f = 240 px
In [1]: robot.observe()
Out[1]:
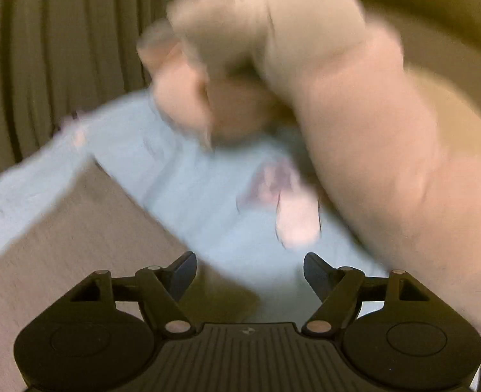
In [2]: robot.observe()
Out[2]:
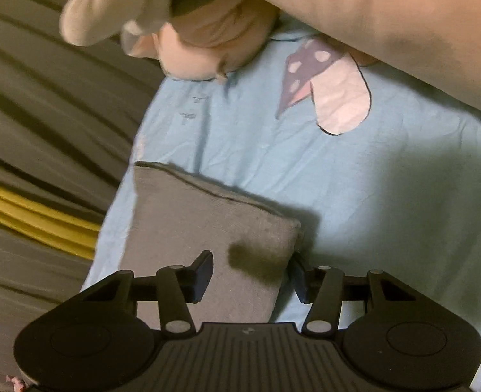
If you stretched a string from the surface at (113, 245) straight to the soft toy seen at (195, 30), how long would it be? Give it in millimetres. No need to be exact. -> 357 mm.
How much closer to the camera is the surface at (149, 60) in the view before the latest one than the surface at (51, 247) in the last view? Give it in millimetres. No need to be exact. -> 608 mm.
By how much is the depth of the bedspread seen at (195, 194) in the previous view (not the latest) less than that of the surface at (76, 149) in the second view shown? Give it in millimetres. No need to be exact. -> 699 mm.
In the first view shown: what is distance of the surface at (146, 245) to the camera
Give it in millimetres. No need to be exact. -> 191 mm.
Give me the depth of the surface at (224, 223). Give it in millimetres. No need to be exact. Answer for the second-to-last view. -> 228 mm.
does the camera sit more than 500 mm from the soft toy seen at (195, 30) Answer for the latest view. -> No.
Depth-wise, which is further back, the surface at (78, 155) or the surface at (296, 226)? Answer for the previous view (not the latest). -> The surface at (78, 155).
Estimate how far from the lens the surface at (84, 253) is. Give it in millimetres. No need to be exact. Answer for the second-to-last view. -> 178 mm.
